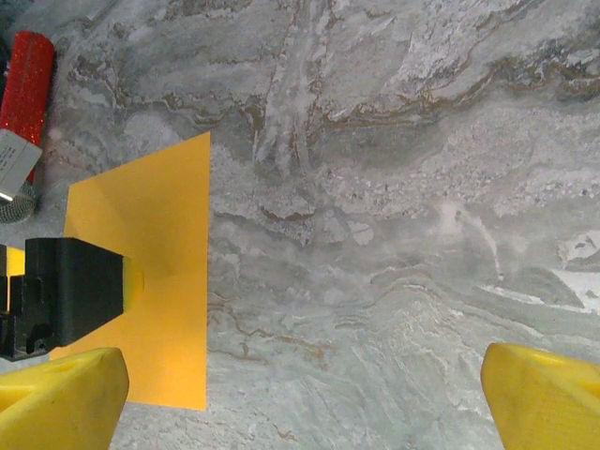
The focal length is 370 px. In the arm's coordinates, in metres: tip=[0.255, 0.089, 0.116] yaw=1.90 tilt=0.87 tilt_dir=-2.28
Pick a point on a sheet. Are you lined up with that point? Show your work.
Sheet: pixel (163, 272)
Spot straight below the gripper: (413, 345)
Offset right in the picture ≈ -0.182 m
Offset up in the picture ≈ 0.052 m
Picture right, in the arm's axes = (cos(yaw), sin(yaw)) = (cos(1.90), sin(1.90)) = (-0.323, 0.946)
Picture up, in the arm's axes = (-sin(yaw), cos(yaw)) = (-0.946, -0.323)
Move = offset right × picture right + offset up × picture up = -0.182 × (-0.323, 0.946) + 0.052 × (-0.946, -0.323) = (0.010, -0.189) m
New position = tip + move = (0.255, 0.089) + (0.010, -0.189) = (0.265, -0.100) m
Distance to move = √(0.010² + (-0.189)²) = 0.189 m
Lined up (within 0.02 m)? 0.189 ≥ 0.02, so no
